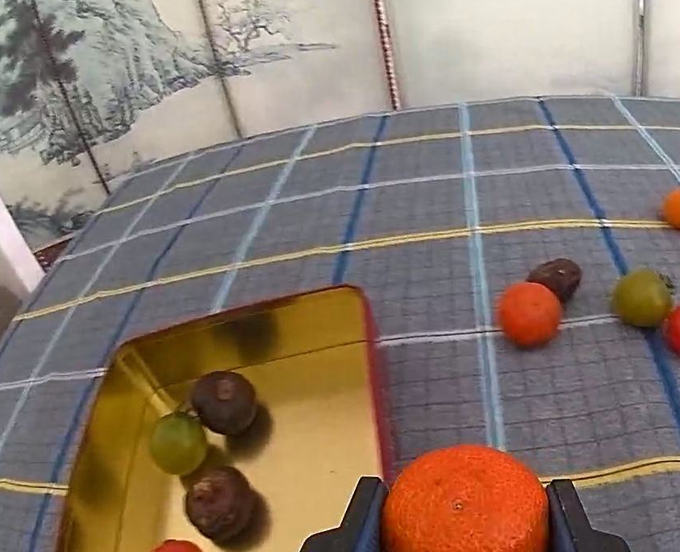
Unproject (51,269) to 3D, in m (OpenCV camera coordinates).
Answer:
(-0.394, -0.026, 0.589)

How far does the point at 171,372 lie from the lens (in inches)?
12.65

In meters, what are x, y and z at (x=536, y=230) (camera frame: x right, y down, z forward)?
(0.150, -0.038, 0.361)

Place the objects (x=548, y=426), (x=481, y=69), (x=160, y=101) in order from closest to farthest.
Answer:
(x=548, y=426) → (x=481, y=69) → (x=160, y=101)

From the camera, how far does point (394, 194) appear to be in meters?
0.46

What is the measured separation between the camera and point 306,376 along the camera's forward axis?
0.30 meters

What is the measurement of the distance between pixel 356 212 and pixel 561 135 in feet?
0.81

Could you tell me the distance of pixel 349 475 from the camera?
23.9 cm

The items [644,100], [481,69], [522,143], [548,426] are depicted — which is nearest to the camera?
[548,426]

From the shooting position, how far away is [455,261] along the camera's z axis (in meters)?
0.35

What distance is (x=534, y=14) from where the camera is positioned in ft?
2.60

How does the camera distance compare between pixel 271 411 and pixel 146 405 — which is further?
pixel 146 405

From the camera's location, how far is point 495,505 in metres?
0.09

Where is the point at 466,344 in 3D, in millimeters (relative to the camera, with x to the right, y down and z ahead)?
(76, 41, 288)

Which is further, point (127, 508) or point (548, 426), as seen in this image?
point (127, 508)

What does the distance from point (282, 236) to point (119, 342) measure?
17.3 centimetres

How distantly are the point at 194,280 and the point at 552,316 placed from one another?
1.012 feet

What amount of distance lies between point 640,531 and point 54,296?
1.964ft

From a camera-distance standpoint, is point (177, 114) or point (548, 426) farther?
point (177, 114)

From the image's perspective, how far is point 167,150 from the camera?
4.326 ft

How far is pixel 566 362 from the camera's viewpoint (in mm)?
255

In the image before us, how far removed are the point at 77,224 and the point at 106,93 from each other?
0.49 m

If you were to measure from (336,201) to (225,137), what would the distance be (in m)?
0.90
